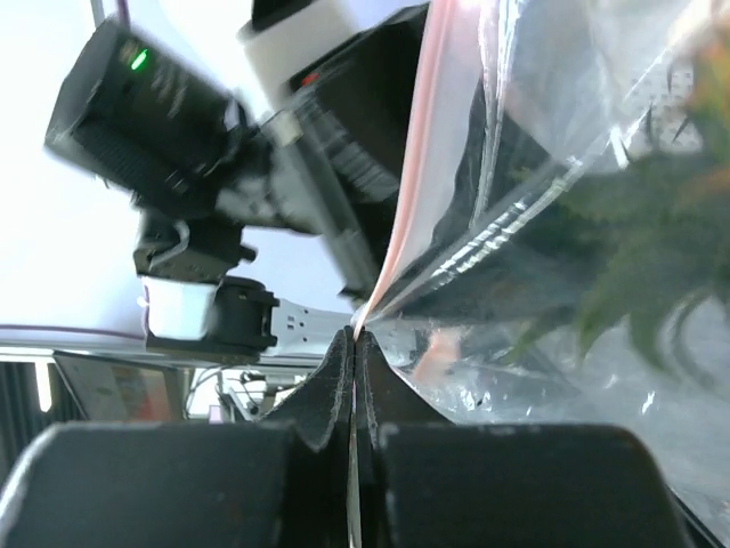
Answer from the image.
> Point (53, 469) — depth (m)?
0.032
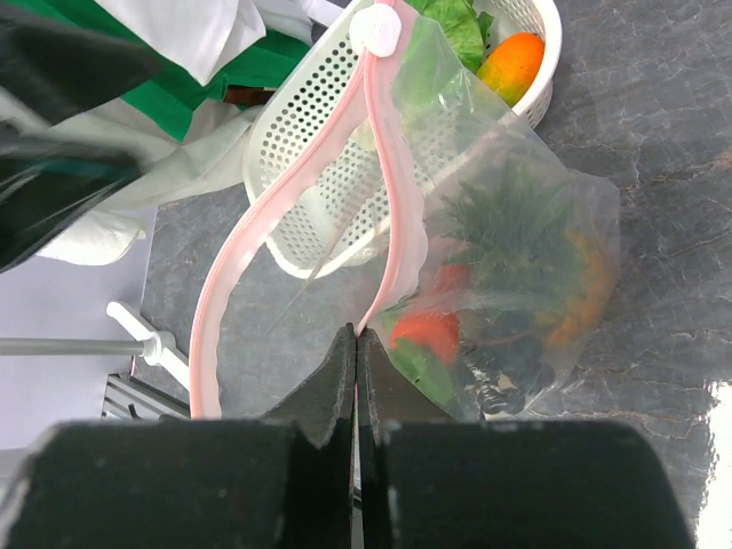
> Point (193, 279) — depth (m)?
0.740
